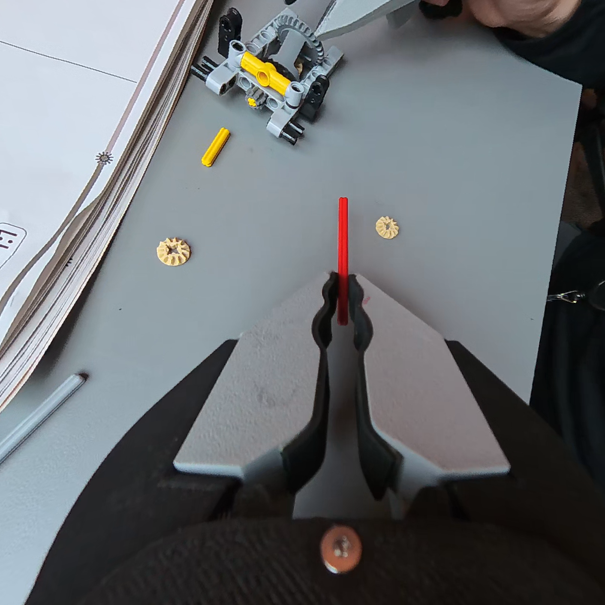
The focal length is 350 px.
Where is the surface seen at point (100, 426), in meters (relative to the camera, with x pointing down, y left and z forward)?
(0.044, 0.070, 0.133)

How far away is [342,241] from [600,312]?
0.23 metres

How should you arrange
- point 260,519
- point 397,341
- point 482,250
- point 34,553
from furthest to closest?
point 482,250, point 34,553, point 397,341, point 260,519

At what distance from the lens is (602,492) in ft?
0.72

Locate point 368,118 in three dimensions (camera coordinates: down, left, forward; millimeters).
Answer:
(-112, -42, 207)

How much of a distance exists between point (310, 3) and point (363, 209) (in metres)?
0.15

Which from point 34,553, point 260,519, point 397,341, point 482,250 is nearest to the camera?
point 260,519

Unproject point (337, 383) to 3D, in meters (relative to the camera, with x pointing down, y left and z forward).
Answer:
(0.036, -0.017, 0.152)

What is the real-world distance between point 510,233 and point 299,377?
185mm

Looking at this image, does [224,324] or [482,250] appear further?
[482,250]

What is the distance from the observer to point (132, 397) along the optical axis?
0.452 ft

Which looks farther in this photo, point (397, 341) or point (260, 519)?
point (397, 341)

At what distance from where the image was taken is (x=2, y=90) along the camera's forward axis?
0.533ft

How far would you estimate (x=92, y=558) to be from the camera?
5.6cm

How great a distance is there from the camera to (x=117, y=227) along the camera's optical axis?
15.8 cm

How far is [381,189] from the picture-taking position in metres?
0.19

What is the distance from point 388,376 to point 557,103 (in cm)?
30.7

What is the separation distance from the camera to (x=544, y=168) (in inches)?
8.90

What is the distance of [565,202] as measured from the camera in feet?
3.90

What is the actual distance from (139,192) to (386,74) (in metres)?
0.17

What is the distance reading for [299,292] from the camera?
11.7 cm

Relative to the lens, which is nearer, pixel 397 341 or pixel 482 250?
pixel 397 341

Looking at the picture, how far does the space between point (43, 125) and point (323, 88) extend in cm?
12.2
